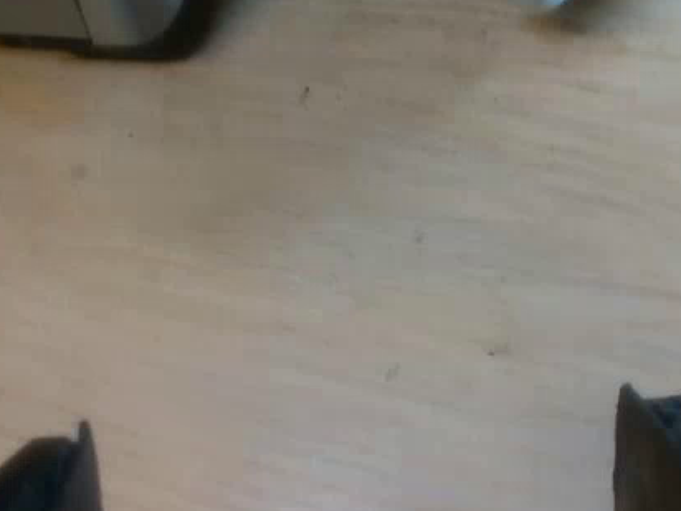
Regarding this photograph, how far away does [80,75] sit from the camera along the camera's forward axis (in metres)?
0.328

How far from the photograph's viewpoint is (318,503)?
10.38 inches

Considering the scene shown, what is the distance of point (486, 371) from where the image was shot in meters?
0.268

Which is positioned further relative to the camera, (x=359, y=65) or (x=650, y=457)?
(x=359, y=65)

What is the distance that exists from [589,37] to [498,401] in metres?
0.112

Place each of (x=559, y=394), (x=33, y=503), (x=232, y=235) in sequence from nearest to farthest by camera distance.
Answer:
(x=33, y=503) → (x=559, y=394) → (x=232, y=235)

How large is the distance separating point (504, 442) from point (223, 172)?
0.380 feet

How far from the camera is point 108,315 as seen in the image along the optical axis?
0.295 m

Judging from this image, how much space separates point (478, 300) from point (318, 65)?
0.300ft

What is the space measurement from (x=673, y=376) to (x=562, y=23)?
4.34 inches

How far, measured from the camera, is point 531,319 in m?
0.271

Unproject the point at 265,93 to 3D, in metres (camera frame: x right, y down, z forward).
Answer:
(-0.023, -0.050, 0.313)

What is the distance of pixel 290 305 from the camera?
286 millimetres

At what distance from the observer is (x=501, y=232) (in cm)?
28.2

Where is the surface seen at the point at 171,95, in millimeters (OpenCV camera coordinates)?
(-53, -50, 319)

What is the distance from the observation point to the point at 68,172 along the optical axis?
316 mm

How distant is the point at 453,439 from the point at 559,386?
0.101ft

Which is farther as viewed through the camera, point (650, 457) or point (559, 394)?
point (559, 394)

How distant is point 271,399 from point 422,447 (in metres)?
0.044

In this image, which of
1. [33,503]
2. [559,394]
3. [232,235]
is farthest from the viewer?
[232,235]

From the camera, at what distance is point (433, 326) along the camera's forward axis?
0.275m

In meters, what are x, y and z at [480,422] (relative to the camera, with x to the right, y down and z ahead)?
(0.037, 0.044, 0.263)
